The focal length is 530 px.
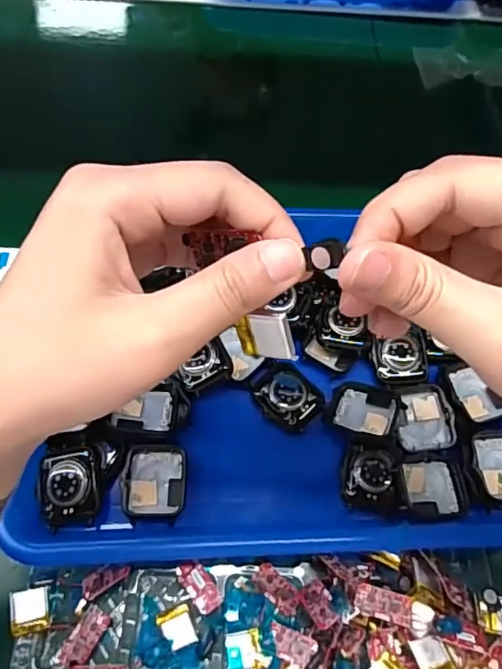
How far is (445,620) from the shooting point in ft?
0.954

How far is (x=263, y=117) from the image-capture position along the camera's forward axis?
1.149 m

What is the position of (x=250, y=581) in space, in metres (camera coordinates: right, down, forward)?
(-0.001, 0.138, 0.303)

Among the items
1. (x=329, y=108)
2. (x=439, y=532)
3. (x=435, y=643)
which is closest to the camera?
(x=435, y=643)

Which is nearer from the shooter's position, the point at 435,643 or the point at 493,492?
the point at 435,643

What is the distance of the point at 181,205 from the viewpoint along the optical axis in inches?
6.04

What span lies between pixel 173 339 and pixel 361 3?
0.670 metres

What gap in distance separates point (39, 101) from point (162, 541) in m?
1.514

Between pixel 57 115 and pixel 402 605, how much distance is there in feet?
5.247

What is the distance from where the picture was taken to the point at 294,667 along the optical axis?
28.1 cm

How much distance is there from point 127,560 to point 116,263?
0.690 ft

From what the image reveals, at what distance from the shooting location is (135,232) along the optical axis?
0.499 feet

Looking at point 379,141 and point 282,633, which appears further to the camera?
point 379,141

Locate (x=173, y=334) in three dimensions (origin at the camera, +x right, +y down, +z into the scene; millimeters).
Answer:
(-21, 0, 144)

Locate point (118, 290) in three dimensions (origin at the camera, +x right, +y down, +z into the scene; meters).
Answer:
(-0.037, -0.012, 0.148)

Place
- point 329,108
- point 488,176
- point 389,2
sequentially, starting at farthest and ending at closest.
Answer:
point 329,108
point 389,2
point 488,176

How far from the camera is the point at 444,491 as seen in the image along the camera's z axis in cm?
32.7

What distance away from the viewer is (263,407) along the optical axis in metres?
0.345

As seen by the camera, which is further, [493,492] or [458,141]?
[458,141]

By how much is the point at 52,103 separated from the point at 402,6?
1.179 metres

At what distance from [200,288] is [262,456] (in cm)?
20.5

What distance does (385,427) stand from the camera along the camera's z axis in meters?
0.334

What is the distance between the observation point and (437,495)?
32.4 centimetres
